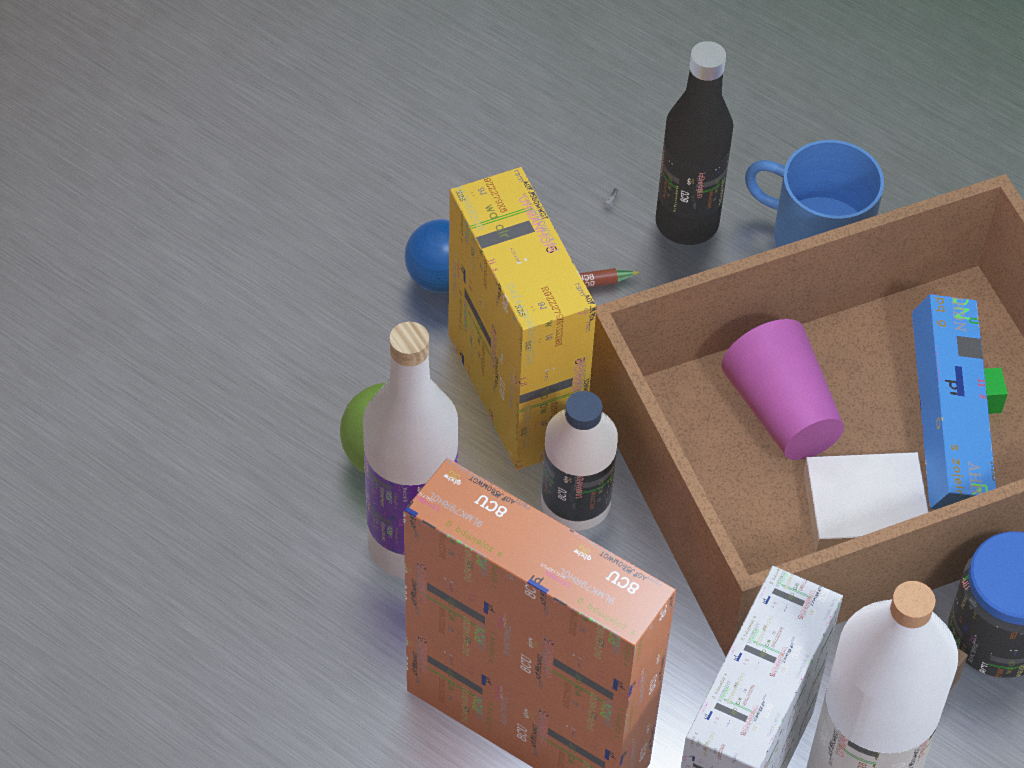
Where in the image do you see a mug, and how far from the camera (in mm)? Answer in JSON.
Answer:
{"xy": [820, 189], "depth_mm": 2484}

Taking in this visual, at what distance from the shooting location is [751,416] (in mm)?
2354

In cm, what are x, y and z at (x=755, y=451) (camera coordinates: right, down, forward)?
(21.3, 5.9, 233.3)

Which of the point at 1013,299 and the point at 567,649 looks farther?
the point at 1013,299

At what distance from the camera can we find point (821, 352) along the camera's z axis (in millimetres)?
2395

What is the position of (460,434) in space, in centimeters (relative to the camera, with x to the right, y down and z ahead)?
(-4.5, 4.4, 234.0)

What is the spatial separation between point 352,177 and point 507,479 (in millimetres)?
363

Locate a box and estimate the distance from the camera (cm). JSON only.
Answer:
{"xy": [953, 399], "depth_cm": 228.6}

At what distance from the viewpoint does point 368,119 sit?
2539 millimetres

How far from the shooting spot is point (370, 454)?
83.69 inches

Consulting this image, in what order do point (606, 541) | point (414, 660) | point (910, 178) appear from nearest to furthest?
point (414, 660) → point (606, 541) → point (910, 178)

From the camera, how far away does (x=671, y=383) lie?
7.782 feet

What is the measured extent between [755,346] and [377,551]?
1.224ft

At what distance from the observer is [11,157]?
8.211 feet

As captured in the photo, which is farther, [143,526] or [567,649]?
[143,526]

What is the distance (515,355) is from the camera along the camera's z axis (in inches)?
86.35

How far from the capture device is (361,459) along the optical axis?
226.7 cm

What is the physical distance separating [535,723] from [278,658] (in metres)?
0.245

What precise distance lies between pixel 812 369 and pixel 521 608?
0.457 meters
